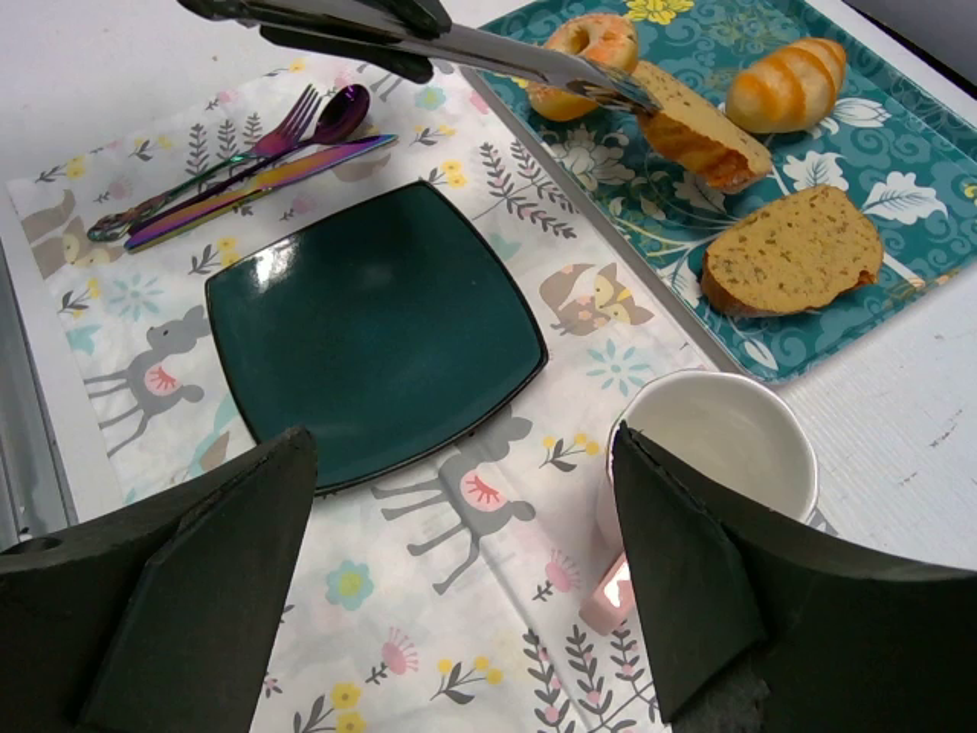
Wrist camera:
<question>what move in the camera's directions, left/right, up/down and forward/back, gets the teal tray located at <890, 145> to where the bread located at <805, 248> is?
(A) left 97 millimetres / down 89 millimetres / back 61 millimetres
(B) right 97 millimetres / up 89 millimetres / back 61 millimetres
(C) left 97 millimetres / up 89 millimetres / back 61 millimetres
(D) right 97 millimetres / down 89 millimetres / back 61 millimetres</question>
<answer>(A) left 97 millimetres / down 89 millimetres / back 61 millimetres</answer>
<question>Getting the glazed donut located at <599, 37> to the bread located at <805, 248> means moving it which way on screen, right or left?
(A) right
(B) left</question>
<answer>(A) right</answer>
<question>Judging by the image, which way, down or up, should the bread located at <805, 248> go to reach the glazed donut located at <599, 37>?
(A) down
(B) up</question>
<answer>(B) up</answer>
